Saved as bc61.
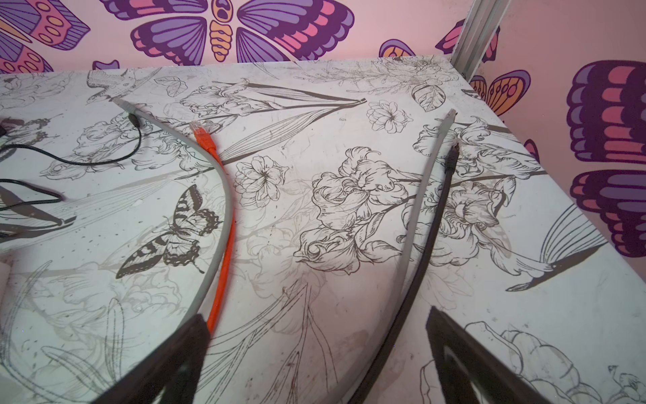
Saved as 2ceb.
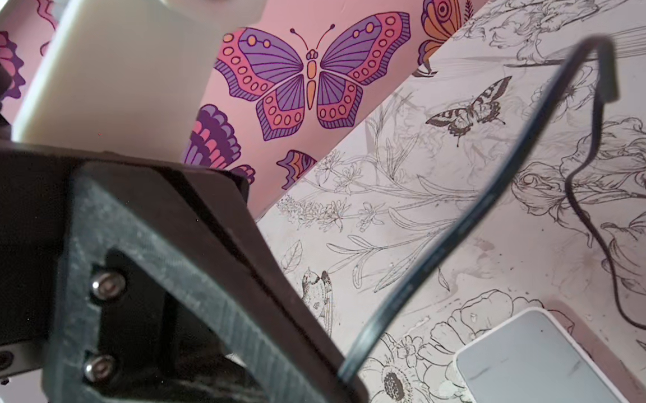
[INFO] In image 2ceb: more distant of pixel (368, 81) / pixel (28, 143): Pixel (368, 81).
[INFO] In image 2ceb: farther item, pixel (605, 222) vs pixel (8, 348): Pixel (605, 222).
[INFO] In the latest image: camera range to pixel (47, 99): 9.1 centimetres.
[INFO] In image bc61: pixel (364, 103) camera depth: 30.7 centimetres.
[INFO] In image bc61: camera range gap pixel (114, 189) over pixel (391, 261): 4.3 centimetres.
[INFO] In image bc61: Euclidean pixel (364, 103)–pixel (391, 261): 20.8 centimetres.
